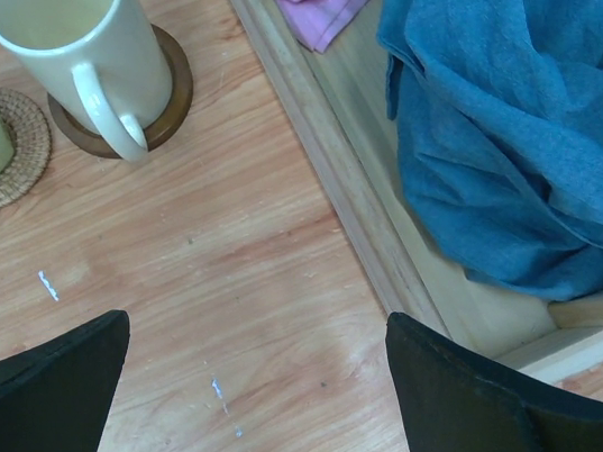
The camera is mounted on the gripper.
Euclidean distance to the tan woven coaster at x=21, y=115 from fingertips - 293 mm
